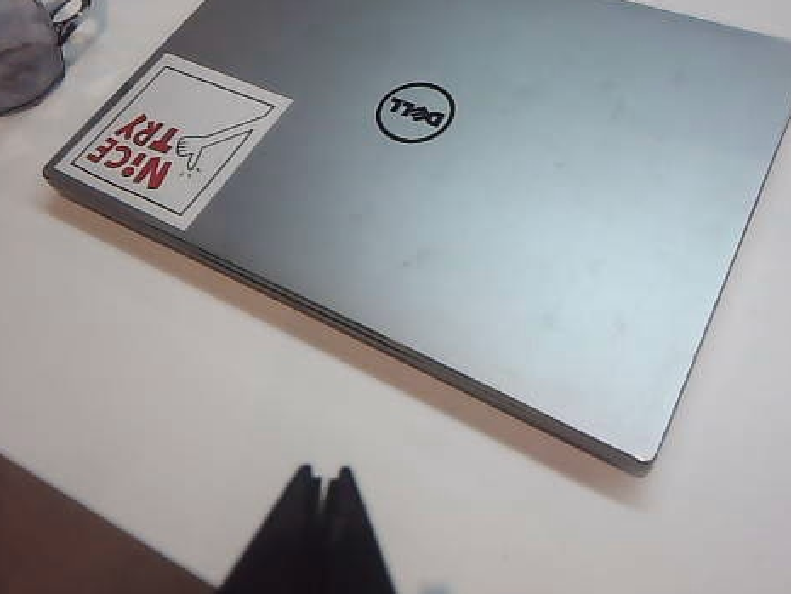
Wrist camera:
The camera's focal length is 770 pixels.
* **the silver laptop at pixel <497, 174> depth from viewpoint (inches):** 14.2
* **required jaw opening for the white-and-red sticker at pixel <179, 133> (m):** 0.088
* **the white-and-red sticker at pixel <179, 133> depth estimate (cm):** 40.4
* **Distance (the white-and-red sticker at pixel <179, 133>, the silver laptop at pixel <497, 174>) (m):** 0.168
